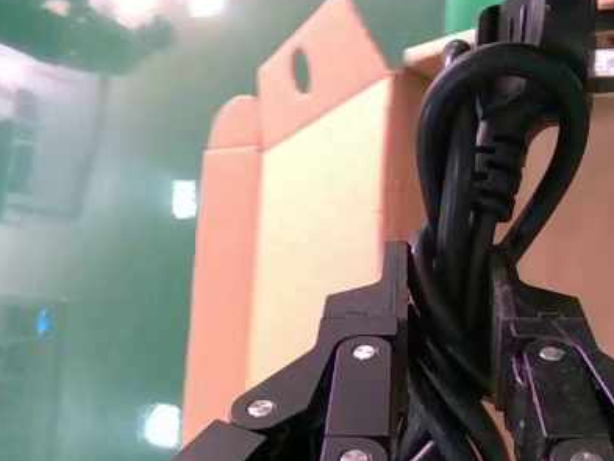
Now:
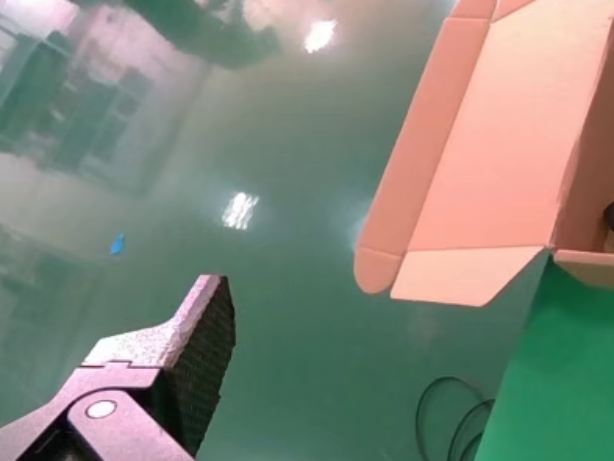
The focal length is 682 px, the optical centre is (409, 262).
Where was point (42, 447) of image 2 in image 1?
on the gripper
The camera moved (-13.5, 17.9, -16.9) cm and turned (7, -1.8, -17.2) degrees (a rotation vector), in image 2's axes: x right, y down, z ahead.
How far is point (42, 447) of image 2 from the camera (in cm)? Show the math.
Same point in image 1: it moves with the camera, so can't triangulate
Depth by eye ≈ 10.5 cm
